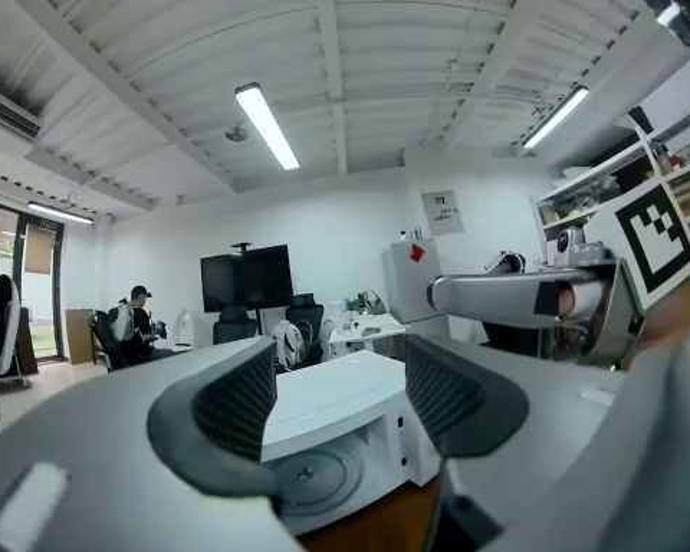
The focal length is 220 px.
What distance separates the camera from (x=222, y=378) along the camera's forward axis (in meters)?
0.073

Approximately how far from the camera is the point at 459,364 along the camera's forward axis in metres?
0.084

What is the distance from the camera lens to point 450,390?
0.086 meters

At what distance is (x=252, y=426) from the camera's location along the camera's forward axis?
93 mm

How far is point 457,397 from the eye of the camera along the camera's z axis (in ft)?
0.268

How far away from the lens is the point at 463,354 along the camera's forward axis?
0.290 feet

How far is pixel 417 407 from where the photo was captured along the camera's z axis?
0.375ft

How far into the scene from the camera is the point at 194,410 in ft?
0.187
